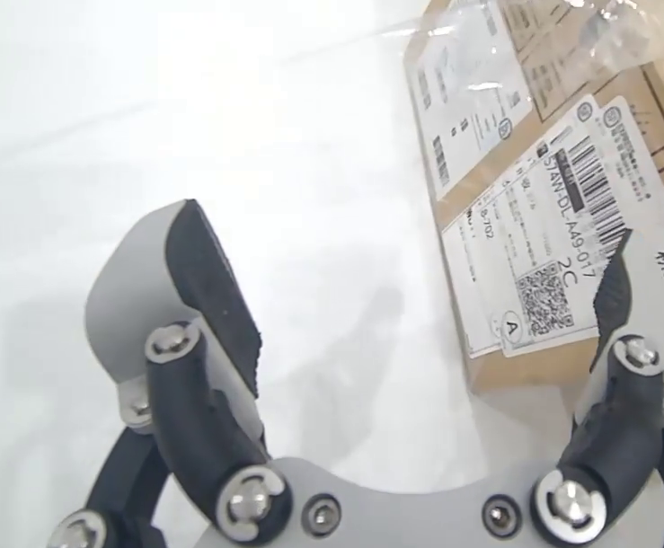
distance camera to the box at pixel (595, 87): 0.13 metres
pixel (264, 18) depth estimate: 0.27 metres
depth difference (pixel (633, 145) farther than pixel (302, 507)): 0.05 metres
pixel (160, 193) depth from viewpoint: 0.23 metres
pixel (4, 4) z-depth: 0.24 metres
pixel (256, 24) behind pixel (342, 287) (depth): 0.04 metres
